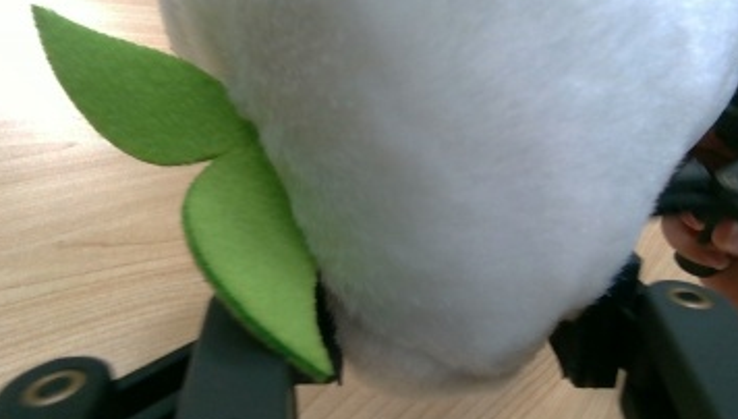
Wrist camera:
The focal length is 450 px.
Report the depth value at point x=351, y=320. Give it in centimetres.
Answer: 8.0 centimetres
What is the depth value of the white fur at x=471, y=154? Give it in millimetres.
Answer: 59 millimetres
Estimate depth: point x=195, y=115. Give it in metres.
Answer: 0.078 metres
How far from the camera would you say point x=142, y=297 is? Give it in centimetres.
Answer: 19.2 centimetres
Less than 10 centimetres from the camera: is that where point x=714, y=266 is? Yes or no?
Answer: No
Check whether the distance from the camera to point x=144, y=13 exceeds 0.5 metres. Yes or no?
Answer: No
